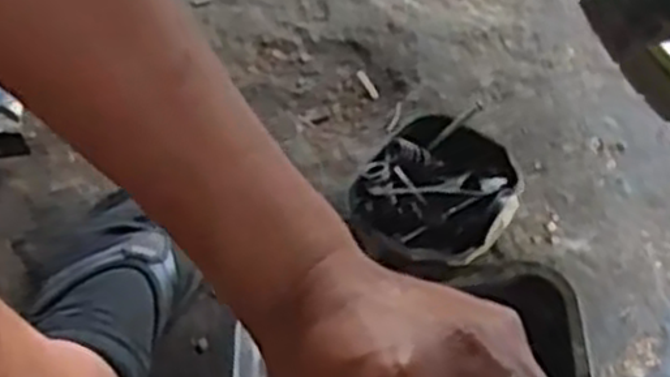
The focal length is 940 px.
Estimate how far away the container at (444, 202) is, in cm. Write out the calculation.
Edges: (349, 192), (521, 192)
True size ≈ 13.9 cm
Size in the image = 521 - 349 = 172 px
Depth = focal length × true size / size in the image = 940 × 13.9 / 172 = 76.0 cm
